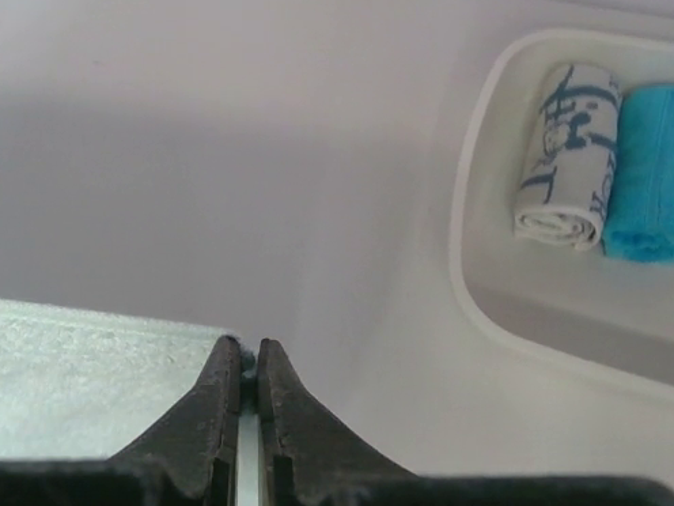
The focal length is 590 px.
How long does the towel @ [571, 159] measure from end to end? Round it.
I make the towel @ [571, 159] about 14 centimetres.

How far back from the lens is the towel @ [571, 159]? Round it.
The depth is 43 centimetres.

